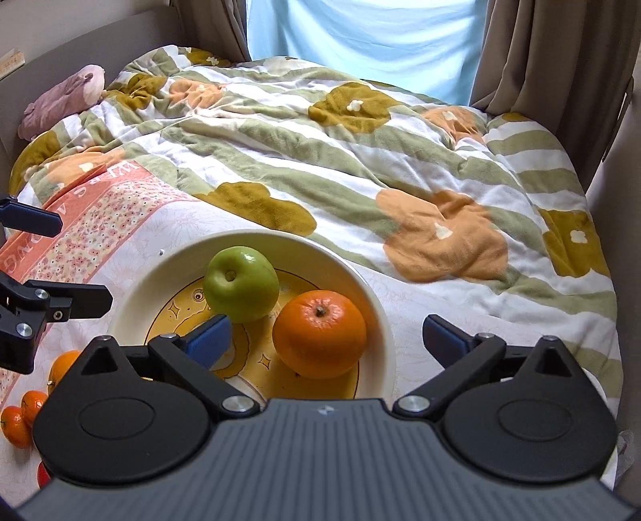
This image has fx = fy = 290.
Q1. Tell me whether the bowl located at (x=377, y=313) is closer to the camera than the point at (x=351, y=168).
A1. yes

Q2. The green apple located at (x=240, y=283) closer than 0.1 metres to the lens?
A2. no

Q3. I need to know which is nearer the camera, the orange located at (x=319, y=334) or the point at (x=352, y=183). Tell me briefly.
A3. Going with the orange located at (x=319, y=334).

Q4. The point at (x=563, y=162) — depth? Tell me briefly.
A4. I'd estimate 0.628 metres.

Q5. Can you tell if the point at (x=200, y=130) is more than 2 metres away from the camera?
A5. no

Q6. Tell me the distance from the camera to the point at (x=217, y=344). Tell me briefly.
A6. Approximately 0.112 metres.

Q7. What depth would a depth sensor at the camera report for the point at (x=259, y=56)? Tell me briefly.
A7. Estimated at 1.342 metres.

